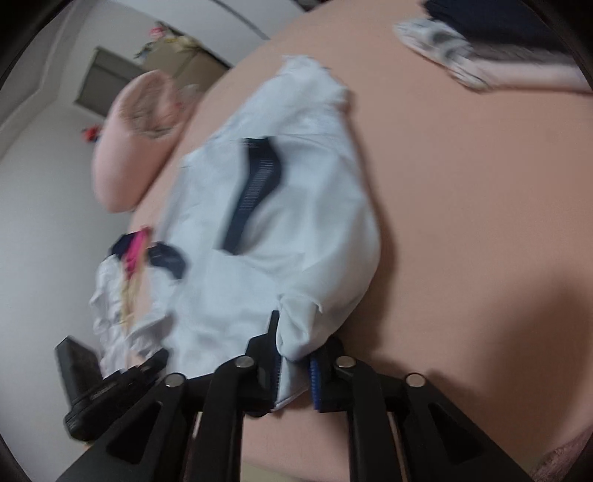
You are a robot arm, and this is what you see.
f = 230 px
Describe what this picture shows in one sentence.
A black gripper reaches over a peach-pink surface to a pale garment with dark patches, with folded fabric, a pink padded object and other items around it.
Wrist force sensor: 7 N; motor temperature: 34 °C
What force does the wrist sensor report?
7 N
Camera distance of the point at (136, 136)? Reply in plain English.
The distance from the camera to the point at (136, 136) is 630 mm.
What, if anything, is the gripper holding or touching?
A pale piece of clothing
